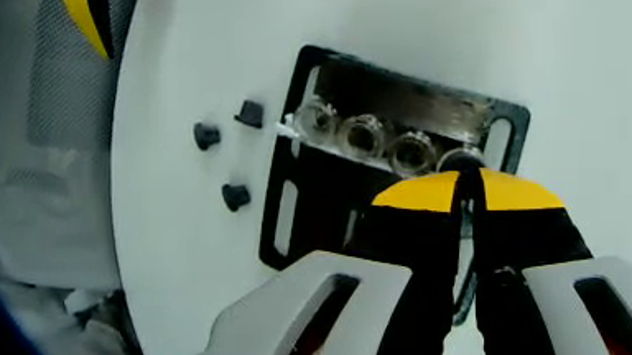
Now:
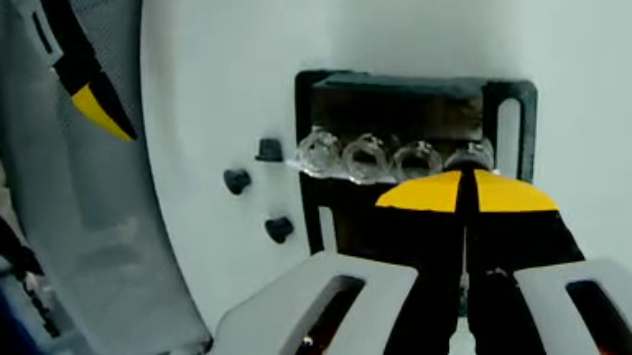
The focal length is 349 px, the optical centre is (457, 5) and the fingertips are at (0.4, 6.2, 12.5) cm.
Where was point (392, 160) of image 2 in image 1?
[386, 147]
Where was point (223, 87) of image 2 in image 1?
[218, 41]
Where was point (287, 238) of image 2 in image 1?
[240, 208]
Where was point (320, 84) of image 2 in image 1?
[334, 57]
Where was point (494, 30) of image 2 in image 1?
[495, 53]
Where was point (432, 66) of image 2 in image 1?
[431, 73]
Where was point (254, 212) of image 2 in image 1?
[214, 173]
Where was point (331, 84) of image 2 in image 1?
[345, 60]
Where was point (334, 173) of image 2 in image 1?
[325, 145]
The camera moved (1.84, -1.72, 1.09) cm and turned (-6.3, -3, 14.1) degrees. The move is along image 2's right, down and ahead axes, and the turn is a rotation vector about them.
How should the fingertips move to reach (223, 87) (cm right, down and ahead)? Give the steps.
Match in image 1: (218, 41)
Lens distortion: too large to triangulate
Estimated depth: about 19.7 cm
Right of the camera: about -16.2 cm
Down from the camera: about 5.7 cm
Offset = (right, down, depth) - fingertips = (-16.2, 5.7, 19.7) - (0.4, 6.2, 12.5) = (-16.6, -0.5, 7.2) cm
Between the fingers? no
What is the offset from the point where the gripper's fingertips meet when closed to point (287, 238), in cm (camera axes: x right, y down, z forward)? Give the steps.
Match in image 1: (240, 208)
Lens distortion: large, but it mostly cancels out here
Corrected for the turn = (240, 208) rotated by (6.3, 3, -14.1) degrees = (323, 195)
Disparity in y = 195 - 238 = -43 px
Pixels from centre = 195 - 5 = 190 px
Depth = (focal length * move down - pixels from centre * move ahead) / disparity = (349 * (-1.72) - 190 * 1.09) / (-43) = (-600.28 - 207.1) / (-43) = -807.38 / (-43) = 18.8 cm
Right of the camera: about -12.3 cm
Down from the camera: about 16.8 cm
Offset = (right, down, depth) - fingertips = (-12.3, 16.8, 18.8) - (0.4, 6.2, 12.5) = (-12.7, 10.6, 6.3) cm
Between the fingers? no
